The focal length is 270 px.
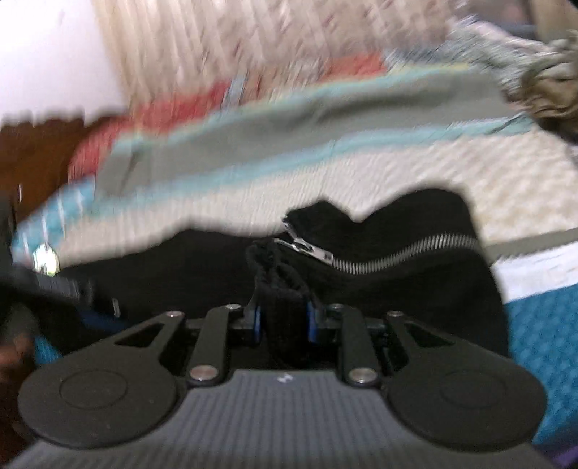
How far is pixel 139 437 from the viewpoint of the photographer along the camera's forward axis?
1.25 inches

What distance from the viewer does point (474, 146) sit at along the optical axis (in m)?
0.327

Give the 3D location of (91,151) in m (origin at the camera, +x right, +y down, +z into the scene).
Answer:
(-0.776, -0.311, 0.837)

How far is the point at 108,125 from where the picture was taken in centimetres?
110.2

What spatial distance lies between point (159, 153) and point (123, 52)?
1.000 m

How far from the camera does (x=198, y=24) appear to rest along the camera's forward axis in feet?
3.391

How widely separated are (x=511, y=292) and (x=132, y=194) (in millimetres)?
908

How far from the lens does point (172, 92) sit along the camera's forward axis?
50.65 inches

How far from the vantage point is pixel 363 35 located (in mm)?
1006

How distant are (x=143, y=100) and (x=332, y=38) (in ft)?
3.674

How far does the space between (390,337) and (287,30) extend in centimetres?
138.4

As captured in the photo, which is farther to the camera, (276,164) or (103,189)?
(103,189)

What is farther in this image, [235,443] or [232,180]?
[232,180]

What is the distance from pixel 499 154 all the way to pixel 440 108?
27.7cm

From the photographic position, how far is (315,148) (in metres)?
0.559

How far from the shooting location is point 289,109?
65.0 cm

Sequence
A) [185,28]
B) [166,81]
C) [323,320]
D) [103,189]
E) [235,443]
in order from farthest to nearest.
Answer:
1. [166,81]
2. [185,28]
3. [103,189]
4. [323,320]
5. [235,443]

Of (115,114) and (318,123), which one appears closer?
(318,123)

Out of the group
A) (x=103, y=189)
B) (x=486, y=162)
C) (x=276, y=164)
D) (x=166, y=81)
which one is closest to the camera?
(x=486, y=162)

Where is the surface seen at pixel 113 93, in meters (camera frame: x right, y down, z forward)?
(-0.995, -0.791, 1.182)

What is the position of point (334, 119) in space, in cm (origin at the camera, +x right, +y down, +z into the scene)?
(11.9, -26.5, 60.6)

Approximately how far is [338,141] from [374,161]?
16.4 centimetres

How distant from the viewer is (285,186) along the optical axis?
447 millimetres
